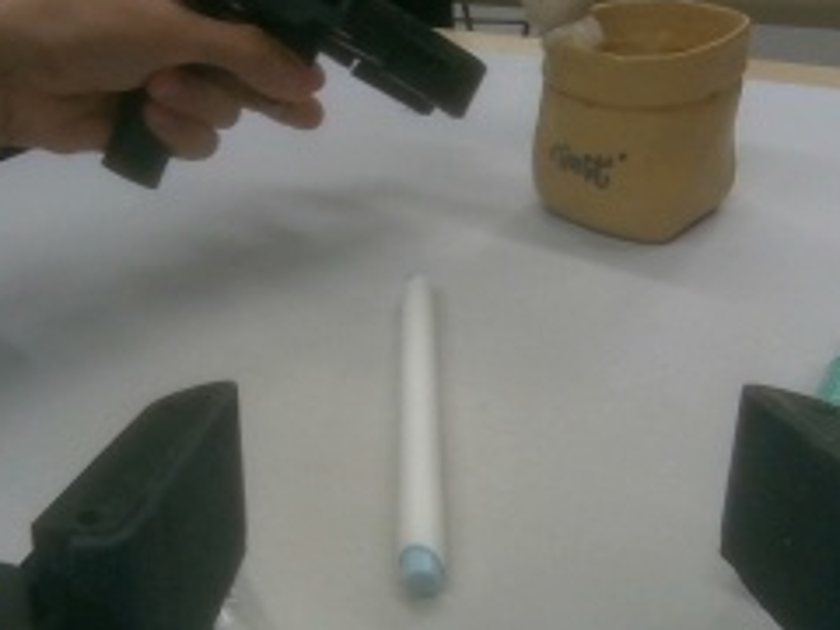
Tell me if the tan cup located at (x=635, y=127) would slide into a 2 inches opening without touching the sides. Yes or no?
Answer: No
Is the white marker located at (x=418, y=530) nearer to the camera than the tan cup located at (x=635, y=127), or the other way round? Tell me briefly.
Answer: It looks like the white marker is nearer.
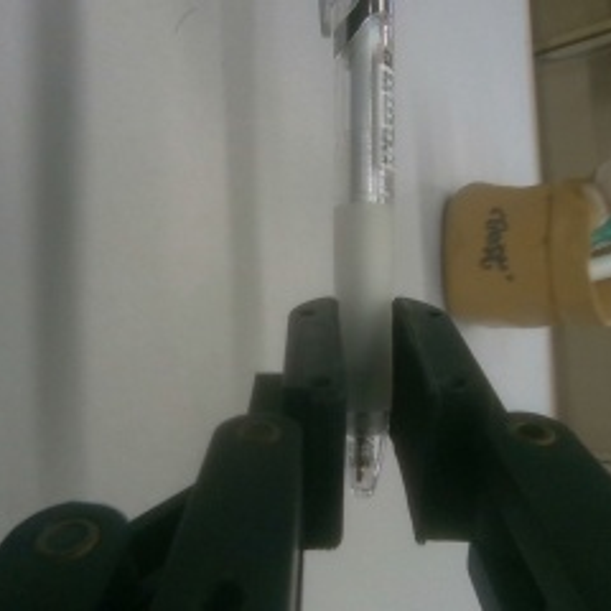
Tell me if the tan bag-shaped pen holder located at (x=515, y=230) would slide into a 1.5 inches opening without touching the sides. Yes or no?
Answer: No
